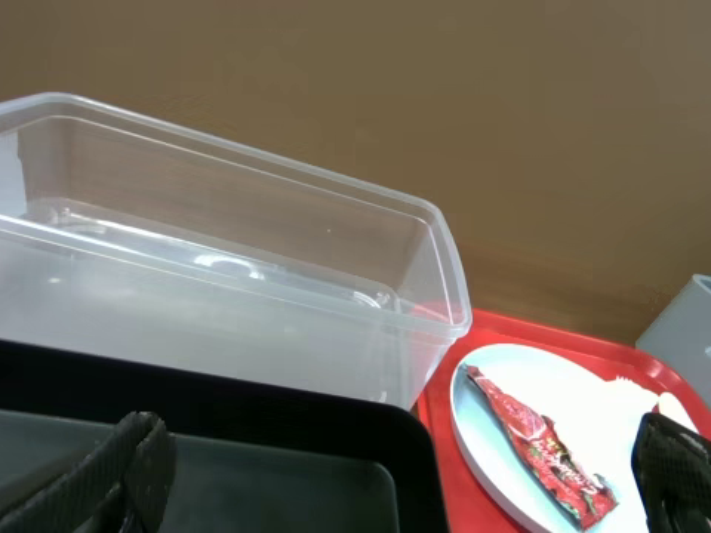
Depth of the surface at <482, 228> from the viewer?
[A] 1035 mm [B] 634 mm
B
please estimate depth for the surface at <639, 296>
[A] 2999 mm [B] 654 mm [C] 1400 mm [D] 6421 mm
B
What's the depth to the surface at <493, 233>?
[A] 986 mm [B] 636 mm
B
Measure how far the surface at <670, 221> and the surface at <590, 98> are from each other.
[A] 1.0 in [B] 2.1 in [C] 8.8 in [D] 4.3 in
C
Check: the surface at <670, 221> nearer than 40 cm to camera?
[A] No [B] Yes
A
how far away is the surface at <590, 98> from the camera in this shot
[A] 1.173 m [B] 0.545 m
B
